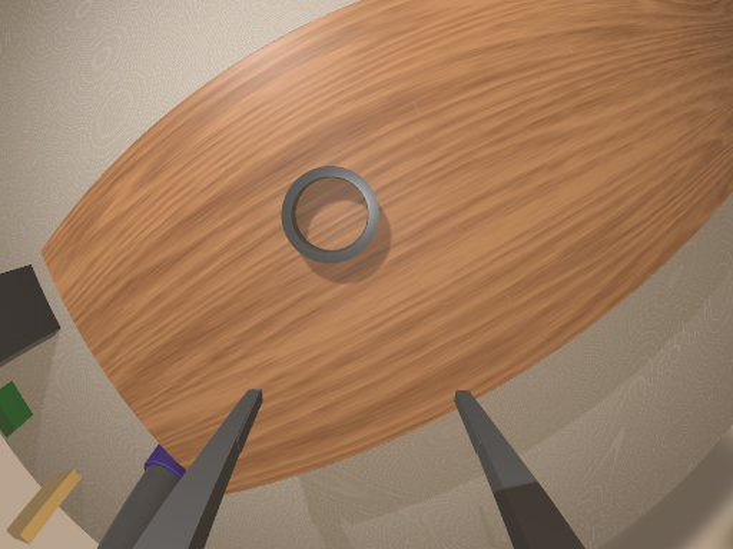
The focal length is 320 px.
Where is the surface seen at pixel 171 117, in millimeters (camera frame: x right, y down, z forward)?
(-229, -183, 296)

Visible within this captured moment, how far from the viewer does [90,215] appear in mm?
314

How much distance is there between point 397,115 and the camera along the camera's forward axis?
1.011 ft

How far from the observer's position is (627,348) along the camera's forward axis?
1390mm

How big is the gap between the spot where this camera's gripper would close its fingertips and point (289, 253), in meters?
0.241

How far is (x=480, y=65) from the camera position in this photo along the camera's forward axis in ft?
0.970

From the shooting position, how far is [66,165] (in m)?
1.060

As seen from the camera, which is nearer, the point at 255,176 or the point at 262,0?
the point at 255,176

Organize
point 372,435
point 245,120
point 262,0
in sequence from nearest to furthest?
point 245,120 < point 372,435 < point 262,0

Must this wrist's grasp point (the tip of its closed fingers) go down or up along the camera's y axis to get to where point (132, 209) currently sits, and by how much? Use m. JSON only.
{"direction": "up", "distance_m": 0.130}

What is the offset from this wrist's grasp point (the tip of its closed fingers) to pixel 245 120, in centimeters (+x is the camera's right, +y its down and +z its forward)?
(-12.8, -21.6, 18.2)

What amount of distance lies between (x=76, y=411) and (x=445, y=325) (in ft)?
7.968

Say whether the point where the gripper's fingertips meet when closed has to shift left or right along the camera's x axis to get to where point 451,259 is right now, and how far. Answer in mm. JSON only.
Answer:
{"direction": "right", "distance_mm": 97}

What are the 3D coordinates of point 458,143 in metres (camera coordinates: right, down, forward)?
(0.100, -0.141, 0.317)

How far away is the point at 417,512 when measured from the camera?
1584mm

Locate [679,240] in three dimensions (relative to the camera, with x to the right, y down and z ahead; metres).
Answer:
(0.521, -0.056, 0.351)

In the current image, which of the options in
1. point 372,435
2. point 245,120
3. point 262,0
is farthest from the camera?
point 262,0

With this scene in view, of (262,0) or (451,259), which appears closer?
(451,259)

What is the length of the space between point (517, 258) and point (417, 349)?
160 millimetres

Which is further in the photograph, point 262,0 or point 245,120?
point 262,0

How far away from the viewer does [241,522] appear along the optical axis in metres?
1.589

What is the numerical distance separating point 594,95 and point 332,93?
1.120 ft

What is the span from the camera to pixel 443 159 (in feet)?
1.050

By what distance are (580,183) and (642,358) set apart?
6.259ft

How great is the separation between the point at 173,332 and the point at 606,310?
1.934 feet

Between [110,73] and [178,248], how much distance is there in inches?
60.12

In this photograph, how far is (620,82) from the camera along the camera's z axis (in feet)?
0.970
